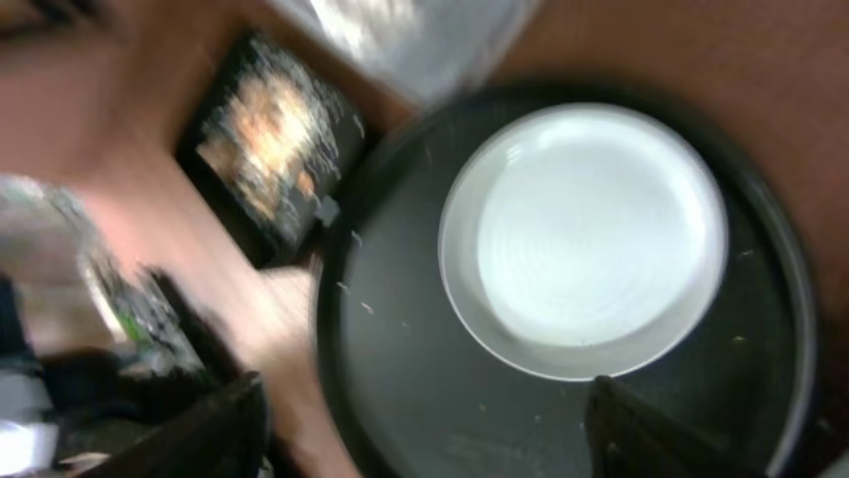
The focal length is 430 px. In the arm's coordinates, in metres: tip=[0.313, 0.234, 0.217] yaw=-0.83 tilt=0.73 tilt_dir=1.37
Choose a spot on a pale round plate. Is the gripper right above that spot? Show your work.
Pale round plate: pixel (585, 234)
Going straight down, the gripper lands at: (578, 332)
Error right in the picture ~ 0.008 m
Error up in the picture ~ 0.068 m
Picture right, in the arm's axes = (cos(yaw), sin(yaw)) = (cos(-0.83), sin(-0.83)) = (0.675, -0.738)
Picture up, in the arm's axes = (-sin(yaw), cos(yaw)) = (0.738, 0.675)
Move = error right * picture right + error up * picture up = 0.008 * (0.675, -0.738) + 0.068 * (0.738, 0.675) = (0.056, 0.040) m
Target = tip + move = (0.313, 0.234) + (0.056, 0.040) = (0.369, 0.274) m
Length of the move = sqrt(0.056**2 + 0.040**2) = 0.069 m
Lined up (within 0.02 m)? 0.069 >= 0.02, so no
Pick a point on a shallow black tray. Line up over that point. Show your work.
Shallow black tray: pixel (443, 413)
Going straight down, the gripper lands at: (578, 332)
Error right in the picture ~ -0.105 m
Error up in the picture ~ -0.067 m
Picture right, in the arm's axes = (cos(yaw), sin(yaw)) = (cos(-0.83), sin(-0.83)) = (0.675, -0.738)
Picture up, in the arm's axes = (-sin(yaw), cos(yaw)) = (0.738, 0.675)
Move = error right * picture right + error up * picture up = -0.105 * (0.675, -0.738) + (-0.067) * (0.738, 0.675) = (-0.120, 0.032) m
Target = tip + move = (0.313, 0.234) + (-0.120, 0.032) = (0.193, 0.266) m
Length of the move = sqrt((-0.120)**2 + 0.032**2) = 0.124 m
Already lined up (within 0.02 m)? 0.124 >= 0.02, so no
